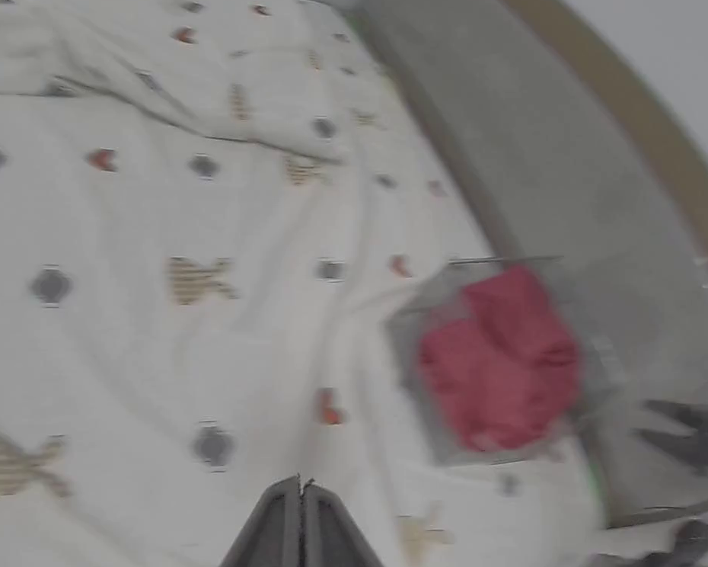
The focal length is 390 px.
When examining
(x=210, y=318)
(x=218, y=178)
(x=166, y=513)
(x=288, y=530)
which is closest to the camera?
(x=288, y=530)

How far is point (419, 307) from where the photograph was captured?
1.568 feet

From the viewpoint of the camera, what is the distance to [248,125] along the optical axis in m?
0.544

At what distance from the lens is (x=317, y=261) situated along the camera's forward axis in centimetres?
53.8

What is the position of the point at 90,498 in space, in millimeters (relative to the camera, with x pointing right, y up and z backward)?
(-223, -191, -270)

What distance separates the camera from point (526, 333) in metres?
0.487

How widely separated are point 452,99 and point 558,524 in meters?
0.882

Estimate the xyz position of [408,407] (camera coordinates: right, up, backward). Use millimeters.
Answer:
(73, -160, -505)

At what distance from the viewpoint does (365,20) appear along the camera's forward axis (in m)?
1.086

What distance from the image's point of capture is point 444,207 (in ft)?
2.611

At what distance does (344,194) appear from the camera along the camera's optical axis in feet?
2.082

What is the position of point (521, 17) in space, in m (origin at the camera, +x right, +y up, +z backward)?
(0.365, 0.548, -0.714)

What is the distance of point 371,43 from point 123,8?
0.759 meters

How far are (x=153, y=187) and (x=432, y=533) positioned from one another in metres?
0.554

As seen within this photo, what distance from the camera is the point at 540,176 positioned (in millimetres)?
734

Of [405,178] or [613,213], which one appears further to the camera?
[405,178]

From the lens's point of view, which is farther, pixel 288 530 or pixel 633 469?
pixel 633 469

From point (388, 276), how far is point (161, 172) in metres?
0.358

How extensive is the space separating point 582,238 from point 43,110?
88.9cm

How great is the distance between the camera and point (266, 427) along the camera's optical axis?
15.48 inches

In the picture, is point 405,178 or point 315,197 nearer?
point 315,197

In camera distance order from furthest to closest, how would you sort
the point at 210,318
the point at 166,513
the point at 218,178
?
the point at 218,178 > the point at 210,318 > the point at 166,513

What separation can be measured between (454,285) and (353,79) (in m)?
0.663
